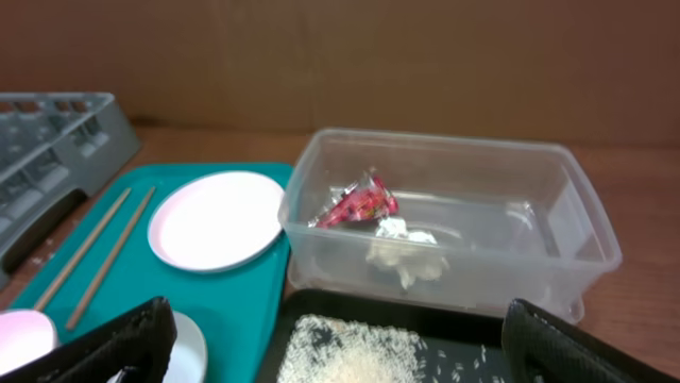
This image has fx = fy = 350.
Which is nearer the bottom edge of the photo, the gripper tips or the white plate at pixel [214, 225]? The gripper tips are nearer the bottom of the photo than the white plate at pixel [214, 225].
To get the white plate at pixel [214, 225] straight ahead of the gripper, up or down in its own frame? Shift down.
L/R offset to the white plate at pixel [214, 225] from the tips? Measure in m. Probably 0.172 meters to the left.
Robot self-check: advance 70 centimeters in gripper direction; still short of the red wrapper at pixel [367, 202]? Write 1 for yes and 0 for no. 0
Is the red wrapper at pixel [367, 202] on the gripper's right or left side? Right, judging by the image.
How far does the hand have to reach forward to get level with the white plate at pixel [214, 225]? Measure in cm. Around 34.0 centimeters to go.
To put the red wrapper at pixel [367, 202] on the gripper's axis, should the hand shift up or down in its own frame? The gripper should go down.
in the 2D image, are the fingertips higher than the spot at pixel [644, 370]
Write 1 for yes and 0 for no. 1.
